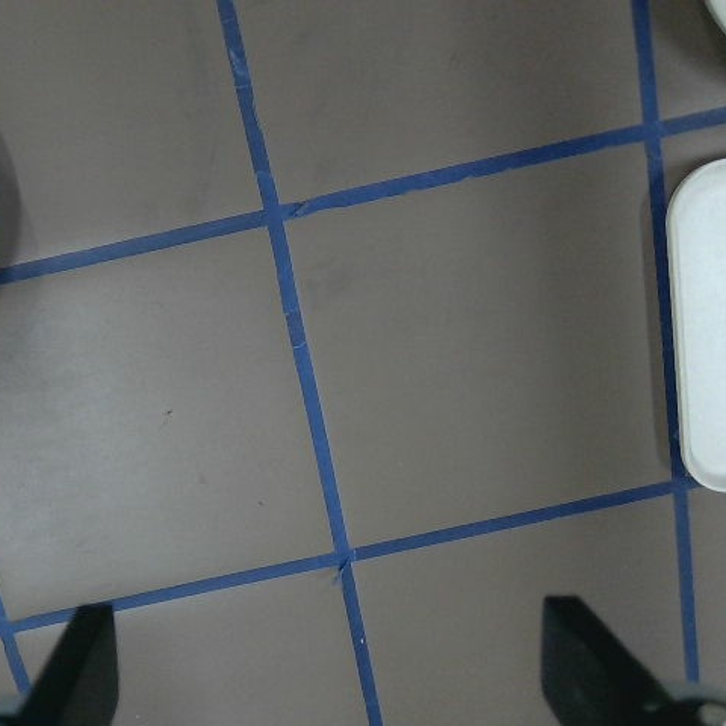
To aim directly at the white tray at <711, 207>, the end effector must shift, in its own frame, up.
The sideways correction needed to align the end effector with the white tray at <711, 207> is 10.4 inches right.
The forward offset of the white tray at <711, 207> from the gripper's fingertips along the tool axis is 11.5 inches.
